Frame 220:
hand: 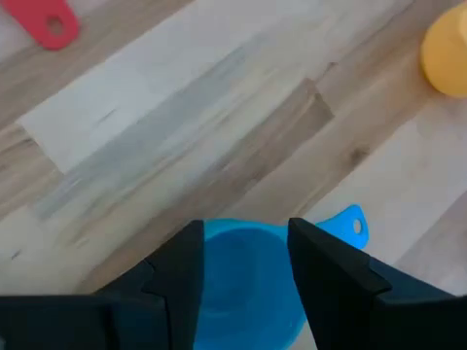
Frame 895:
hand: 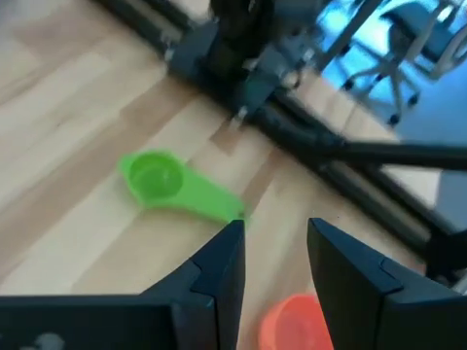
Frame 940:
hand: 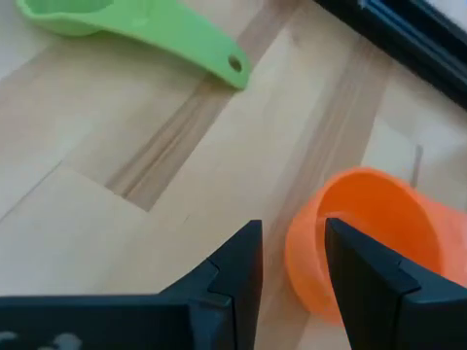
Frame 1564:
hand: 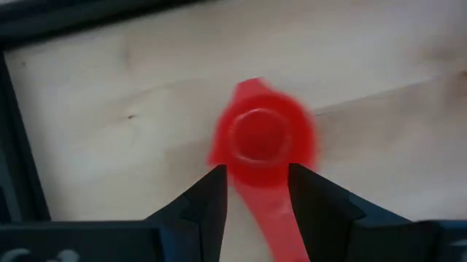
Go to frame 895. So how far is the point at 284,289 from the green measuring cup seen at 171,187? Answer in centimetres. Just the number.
14.8
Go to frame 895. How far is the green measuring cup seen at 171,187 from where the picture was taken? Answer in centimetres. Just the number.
29.7
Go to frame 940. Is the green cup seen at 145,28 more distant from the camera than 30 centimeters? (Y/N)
N
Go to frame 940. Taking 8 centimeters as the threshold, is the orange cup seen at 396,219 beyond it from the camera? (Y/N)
Y
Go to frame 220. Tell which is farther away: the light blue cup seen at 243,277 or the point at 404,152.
point at 404,152
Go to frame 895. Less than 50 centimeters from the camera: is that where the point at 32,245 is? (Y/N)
Y
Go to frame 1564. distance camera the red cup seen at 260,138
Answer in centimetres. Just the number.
15.2
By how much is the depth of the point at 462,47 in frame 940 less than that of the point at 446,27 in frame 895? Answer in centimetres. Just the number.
151.9
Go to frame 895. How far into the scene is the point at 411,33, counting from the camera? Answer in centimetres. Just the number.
179.3
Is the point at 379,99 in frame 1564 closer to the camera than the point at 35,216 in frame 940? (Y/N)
N
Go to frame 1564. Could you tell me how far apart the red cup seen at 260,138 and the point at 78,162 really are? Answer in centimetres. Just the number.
13.0
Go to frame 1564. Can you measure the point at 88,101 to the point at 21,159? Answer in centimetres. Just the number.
5.6
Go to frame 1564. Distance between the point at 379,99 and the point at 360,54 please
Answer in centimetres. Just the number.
3.6
